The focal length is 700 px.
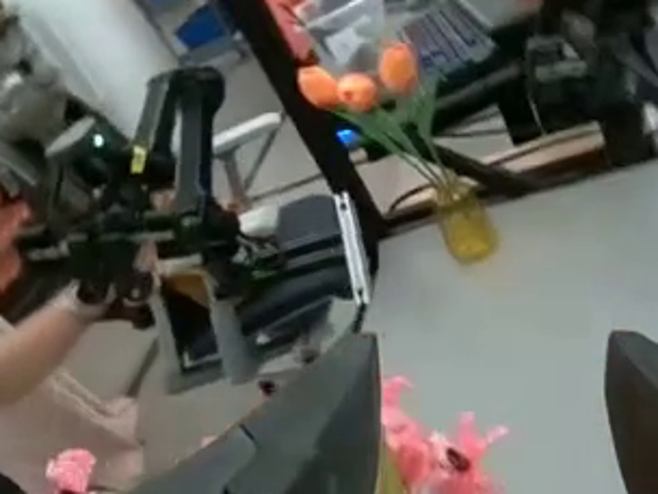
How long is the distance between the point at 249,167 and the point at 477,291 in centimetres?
144.3

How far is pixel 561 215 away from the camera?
0.878m

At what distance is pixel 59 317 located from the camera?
932 millimetres

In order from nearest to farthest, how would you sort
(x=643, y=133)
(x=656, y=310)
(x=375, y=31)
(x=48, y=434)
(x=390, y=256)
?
1. (x=656, y=310)
2. (x=643, y=133)
3. (x=390, y=256)
4. (x=375, y=31)
5. (x=48, y=434)

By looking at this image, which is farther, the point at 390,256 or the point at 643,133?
the point at 390,256

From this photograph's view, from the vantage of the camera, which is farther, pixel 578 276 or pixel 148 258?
pixel 148 258

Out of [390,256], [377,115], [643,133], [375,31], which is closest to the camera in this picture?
[377,115]

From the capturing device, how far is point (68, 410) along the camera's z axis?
220.1 cm

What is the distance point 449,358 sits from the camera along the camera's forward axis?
760 millimetres

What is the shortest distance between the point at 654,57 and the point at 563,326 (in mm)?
287

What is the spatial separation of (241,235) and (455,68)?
1.597ft

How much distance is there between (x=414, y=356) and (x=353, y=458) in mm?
724

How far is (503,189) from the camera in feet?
3.135

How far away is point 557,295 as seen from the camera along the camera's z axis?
75.5 cm

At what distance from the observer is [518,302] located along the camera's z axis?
30.69 inches

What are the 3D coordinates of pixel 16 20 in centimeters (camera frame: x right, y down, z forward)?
(-175.3, -128.7, 423.7)

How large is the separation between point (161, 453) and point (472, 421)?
6.602 ft

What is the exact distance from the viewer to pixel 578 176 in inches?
36.49

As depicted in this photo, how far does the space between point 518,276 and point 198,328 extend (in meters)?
1.123

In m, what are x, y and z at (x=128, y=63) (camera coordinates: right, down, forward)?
(-1.270, -1.184, 4.732)

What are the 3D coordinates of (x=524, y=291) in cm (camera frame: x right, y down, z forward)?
(23.0, 5.2, 78.9)

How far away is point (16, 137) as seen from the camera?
1.442 meters

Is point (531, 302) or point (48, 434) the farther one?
point (48, 434)
